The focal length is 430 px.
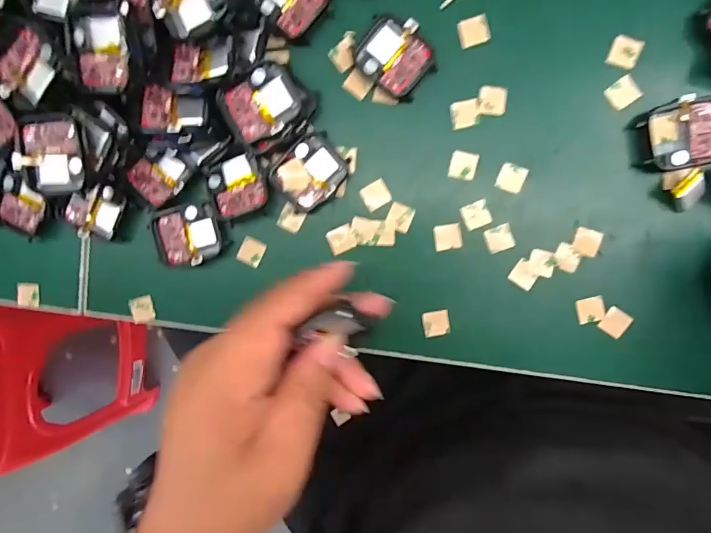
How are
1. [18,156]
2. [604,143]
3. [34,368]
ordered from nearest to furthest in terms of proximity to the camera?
[18,156] → [604,143] → [34,368]

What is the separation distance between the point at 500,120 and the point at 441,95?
39mm

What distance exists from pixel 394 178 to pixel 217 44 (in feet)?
0.420

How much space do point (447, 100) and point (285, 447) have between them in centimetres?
21.4

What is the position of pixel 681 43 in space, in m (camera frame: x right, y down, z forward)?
(0.190, -0.130, 0.252)

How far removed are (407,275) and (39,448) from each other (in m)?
0.828

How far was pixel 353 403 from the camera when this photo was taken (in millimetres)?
226

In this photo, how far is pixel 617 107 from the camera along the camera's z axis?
10.06 inches

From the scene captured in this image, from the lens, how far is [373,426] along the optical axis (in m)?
0.394

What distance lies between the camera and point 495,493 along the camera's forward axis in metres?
0.241

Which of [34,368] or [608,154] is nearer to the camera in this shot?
[608,154]

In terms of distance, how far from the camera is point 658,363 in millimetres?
269

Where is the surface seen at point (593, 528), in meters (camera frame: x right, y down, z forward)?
(0.125, 0.137, 0.226)

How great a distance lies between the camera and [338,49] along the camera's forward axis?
26.3 cm

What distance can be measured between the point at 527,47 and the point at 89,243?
30.5 centimetres

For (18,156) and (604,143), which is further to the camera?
(604,143)

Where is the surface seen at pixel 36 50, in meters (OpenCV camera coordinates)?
(-0.177, -0.120, 0.234)

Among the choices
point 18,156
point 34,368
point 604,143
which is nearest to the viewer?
point 18,156

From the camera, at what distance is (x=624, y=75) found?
254 mm

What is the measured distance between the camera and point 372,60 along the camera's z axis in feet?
0.839

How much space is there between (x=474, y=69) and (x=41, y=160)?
25.6 centimetres

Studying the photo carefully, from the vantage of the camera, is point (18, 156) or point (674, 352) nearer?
point (18, 156)

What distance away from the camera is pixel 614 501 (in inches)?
9.32
